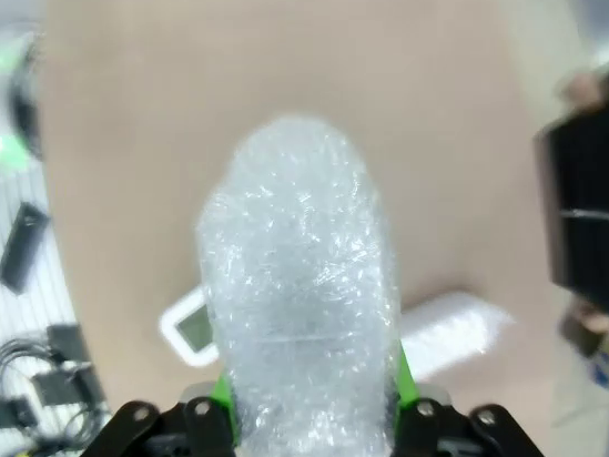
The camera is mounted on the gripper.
Quick one: depth of the spot at pixel (486, 317) (centimetres)? A rough figure will do.
Its depth is about 38 cm.
Quick one: depth of the spot at pixel (283, 251) (centimetres)? A rough figure will do.
Its depth is about 10 cm.
Quick one: depth of the spot at pixel (489, 130) (centimetres)? A rough figure will do.
Its depth is about 44 cm.
Quick one: depth of the spot at pixel (91, 131) (centimetres)? A rough figure will do.
Its depth is about 42 cm.
